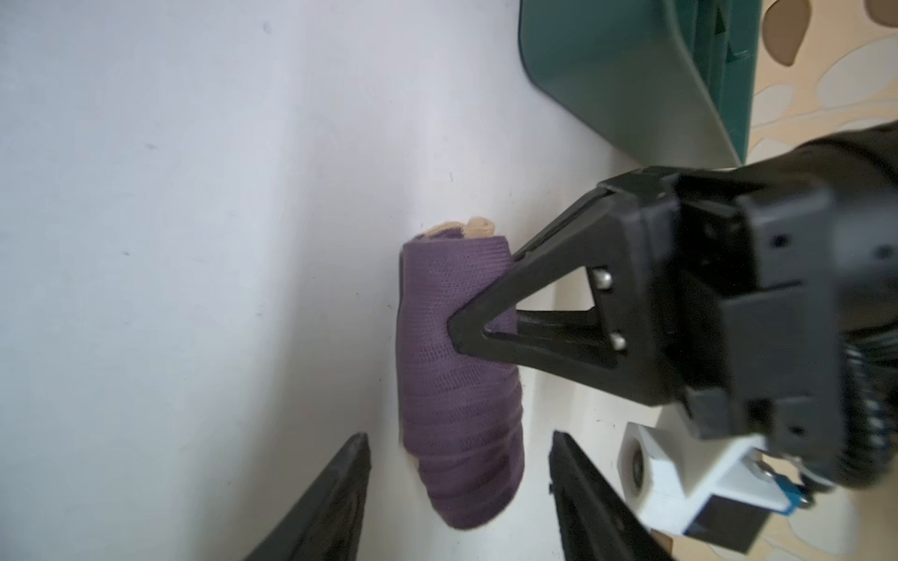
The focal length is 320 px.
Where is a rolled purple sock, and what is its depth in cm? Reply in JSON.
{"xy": [452, 417], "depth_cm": 13.0}
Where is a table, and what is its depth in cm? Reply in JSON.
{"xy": [145, 194], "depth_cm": 8.9}
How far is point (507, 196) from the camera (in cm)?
19.8
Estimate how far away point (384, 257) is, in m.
0.143
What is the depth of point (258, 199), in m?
0.107
